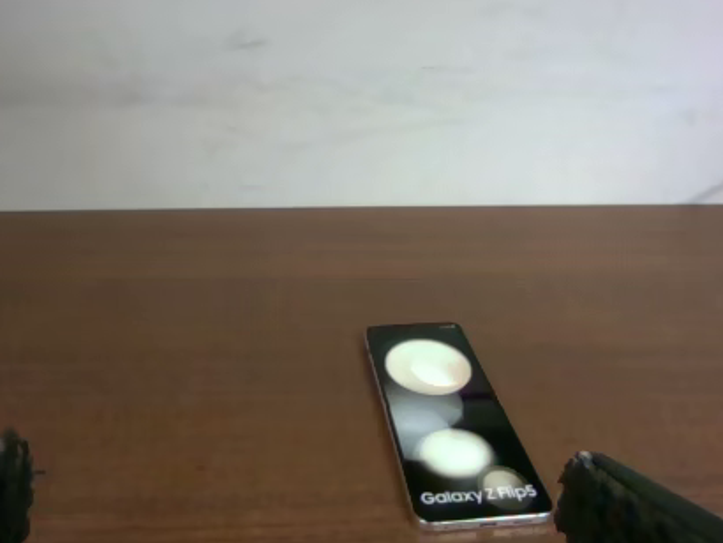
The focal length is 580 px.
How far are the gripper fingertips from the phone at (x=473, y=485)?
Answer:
233 millimeters
